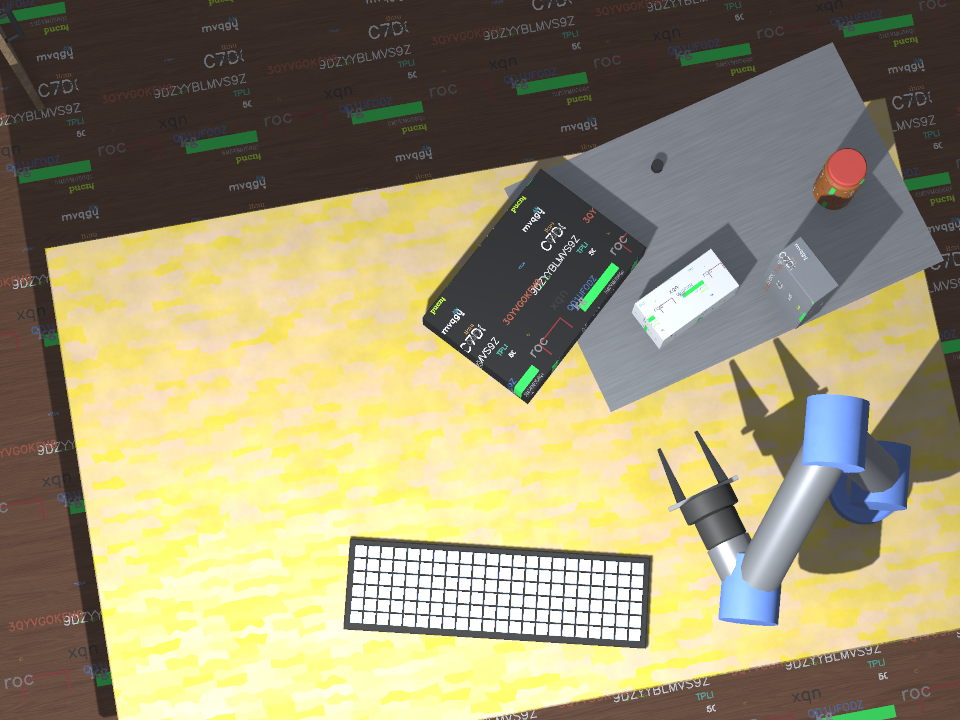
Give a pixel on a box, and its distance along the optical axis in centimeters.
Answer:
[534,286], 331.4 centimeters

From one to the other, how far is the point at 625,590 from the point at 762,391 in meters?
0.36

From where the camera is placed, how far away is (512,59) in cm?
435.6

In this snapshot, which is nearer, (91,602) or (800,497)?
(800,497)

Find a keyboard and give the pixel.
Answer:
[497,593]

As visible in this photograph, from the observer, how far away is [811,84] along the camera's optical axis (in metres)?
3.43

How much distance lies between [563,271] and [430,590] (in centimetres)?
50.1

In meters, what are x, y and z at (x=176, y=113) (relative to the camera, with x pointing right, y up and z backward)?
(-0.577, 0.468, -4.331)

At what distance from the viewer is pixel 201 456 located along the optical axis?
3.32m

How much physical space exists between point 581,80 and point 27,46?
106.0 centimetres

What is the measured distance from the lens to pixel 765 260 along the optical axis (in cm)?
338.0

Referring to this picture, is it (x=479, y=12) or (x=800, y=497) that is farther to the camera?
(x=479, y=12)

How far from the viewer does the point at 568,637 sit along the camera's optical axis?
3259mm

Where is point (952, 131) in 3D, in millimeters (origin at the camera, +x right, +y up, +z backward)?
(899, 435, -4337)

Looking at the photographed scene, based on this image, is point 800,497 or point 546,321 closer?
point 800,497

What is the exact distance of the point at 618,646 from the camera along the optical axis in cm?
325.9

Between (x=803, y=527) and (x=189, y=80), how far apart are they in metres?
1.87

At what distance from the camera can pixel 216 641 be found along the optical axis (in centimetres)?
326.8

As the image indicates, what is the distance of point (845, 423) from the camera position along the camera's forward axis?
2.85 m
